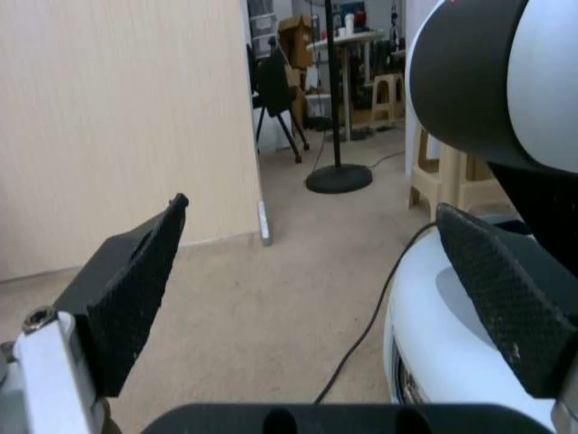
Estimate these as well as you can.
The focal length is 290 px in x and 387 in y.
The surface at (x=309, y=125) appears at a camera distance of 3.331 metres.
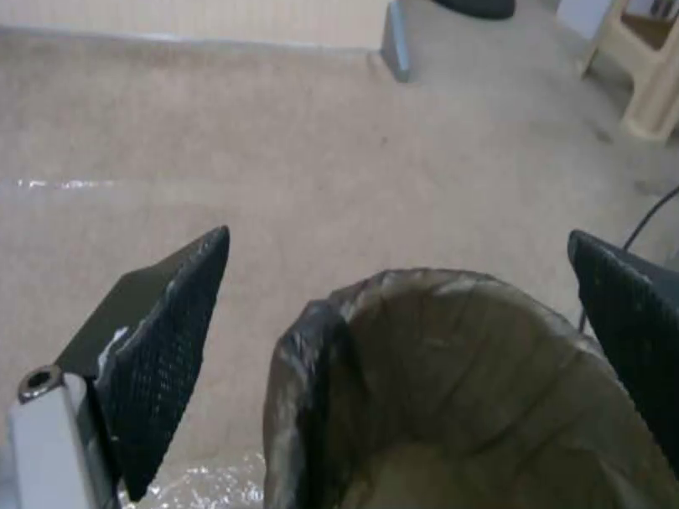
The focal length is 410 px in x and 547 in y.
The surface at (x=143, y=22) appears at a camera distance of 0.949 metres.
